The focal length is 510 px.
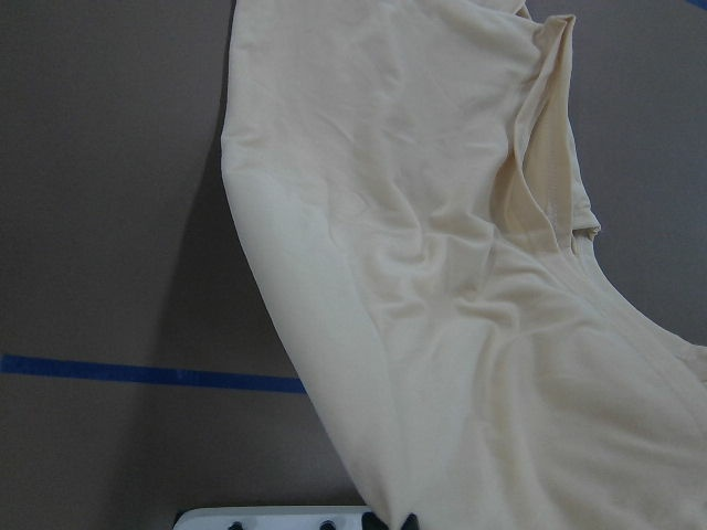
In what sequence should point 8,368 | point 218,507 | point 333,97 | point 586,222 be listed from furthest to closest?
1. point 586,222
2. point 333,97
3. point 218,507
4. point 8,368

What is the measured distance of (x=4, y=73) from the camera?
29.1 centimetres

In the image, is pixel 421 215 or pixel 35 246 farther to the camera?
pixel 421 215

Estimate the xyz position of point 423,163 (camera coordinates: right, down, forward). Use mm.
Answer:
(50, -74, 367)

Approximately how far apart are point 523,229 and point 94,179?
0.290 meters

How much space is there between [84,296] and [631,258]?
0.398 metres

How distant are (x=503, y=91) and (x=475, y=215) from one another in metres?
0.104

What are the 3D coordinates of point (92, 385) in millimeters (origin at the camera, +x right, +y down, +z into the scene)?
(-151, 68, 297)

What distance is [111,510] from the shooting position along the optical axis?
0.299m

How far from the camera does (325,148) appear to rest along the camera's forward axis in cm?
34.4

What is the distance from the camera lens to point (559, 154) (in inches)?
15.49

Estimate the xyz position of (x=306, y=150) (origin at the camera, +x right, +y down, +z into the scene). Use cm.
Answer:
(-3.1, -7.6, 33.4)

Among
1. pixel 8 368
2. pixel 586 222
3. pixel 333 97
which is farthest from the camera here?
pixel 586 222

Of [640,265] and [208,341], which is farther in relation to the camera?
[640,265]

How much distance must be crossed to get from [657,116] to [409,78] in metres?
0.224

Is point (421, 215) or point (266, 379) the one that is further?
point (421, 215)

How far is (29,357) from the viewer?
0.288 metres

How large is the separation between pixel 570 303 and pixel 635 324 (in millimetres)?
68

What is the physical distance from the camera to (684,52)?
0.442 metres

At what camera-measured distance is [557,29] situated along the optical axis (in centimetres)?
40.3

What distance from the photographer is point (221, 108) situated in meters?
0.325

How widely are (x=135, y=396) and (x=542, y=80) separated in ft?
1.201

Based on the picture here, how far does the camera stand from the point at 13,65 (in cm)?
29.2
